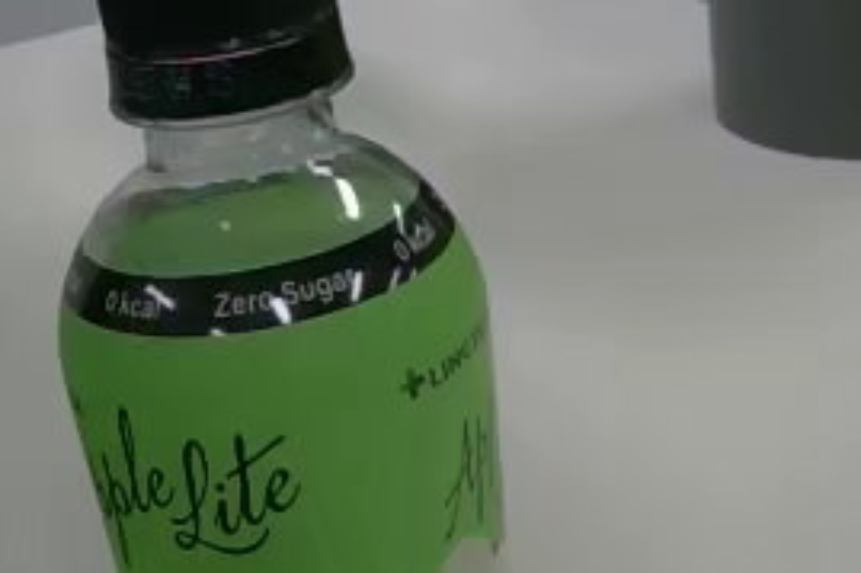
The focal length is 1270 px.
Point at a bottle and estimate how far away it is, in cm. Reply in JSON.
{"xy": [280, 385], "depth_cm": 15.8}
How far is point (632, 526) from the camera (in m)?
0.382
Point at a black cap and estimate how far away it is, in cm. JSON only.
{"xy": [228, 1], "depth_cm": 14.8}
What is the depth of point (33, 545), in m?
0.406
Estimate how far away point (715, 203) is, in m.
0.576
